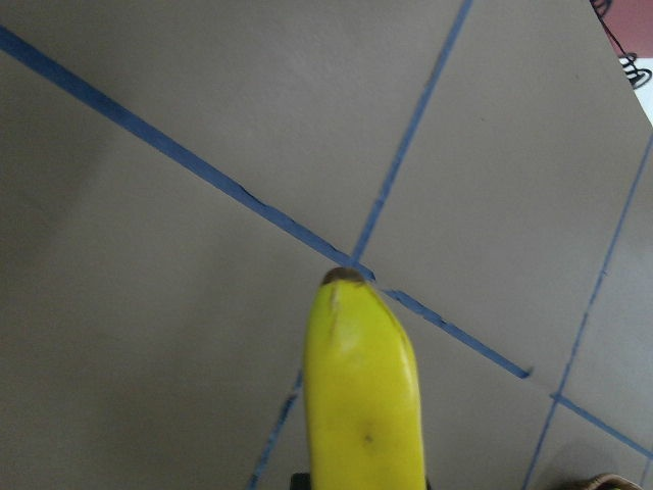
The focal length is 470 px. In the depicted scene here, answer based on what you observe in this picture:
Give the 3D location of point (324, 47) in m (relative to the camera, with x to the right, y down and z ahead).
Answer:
(-0.002, -0.142, 0.336)

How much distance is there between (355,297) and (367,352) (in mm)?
19

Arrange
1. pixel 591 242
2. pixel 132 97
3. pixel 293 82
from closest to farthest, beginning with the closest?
1. pixel 132 97
2. pixel 293 82
3. pixel 591 242

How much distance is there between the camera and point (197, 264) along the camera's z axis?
30.4 cm

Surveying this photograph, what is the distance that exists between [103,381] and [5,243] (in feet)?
0.312

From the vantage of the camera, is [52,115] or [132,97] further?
[132,97]

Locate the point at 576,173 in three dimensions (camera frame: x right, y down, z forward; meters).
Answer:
(0.290, -0.087, 0.550)

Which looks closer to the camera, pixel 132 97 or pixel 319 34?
pixel 132 97

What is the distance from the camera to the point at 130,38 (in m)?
0.264

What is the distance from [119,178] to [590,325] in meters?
0.594

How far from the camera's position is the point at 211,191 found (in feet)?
0.993

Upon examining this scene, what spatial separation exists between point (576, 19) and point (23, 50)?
0.522 meters

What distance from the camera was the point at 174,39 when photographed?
0.278m

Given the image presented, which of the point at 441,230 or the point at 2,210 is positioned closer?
the point at 2,210

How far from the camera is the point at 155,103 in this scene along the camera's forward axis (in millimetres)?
276

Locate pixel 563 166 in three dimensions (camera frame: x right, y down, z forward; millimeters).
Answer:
(266, -91, 532)

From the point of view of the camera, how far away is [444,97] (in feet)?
1.348

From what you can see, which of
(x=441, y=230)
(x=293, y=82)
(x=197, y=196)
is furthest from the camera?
(x=441, y=230)

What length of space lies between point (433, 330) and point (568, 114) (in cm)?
29.2

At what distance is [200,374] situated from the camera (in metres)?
0.314

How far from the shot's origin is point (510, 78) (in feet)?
1.502

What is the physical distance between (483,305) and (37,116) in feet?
1.339

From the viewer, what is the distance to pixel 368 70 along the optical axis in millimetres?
361
